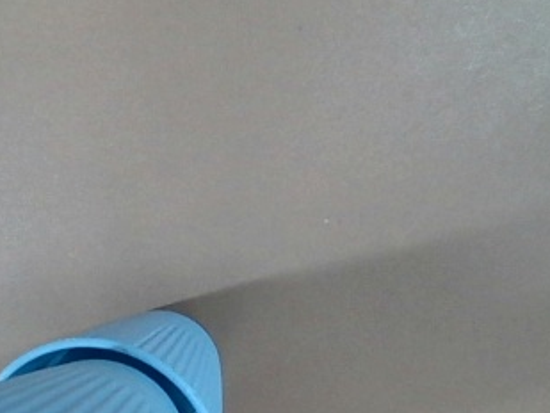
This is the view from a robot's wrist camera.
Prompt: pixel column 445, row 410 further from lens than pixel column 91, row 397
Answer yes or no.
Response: yes

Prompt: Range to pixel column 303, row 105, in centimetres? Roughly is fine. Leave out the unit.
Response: 30

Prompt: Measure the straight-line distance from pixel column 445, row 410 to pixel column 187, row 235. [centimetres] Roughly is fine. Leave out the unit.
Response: 14

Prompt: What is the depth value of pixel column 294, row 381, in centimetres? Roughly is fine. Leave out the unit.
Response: 31

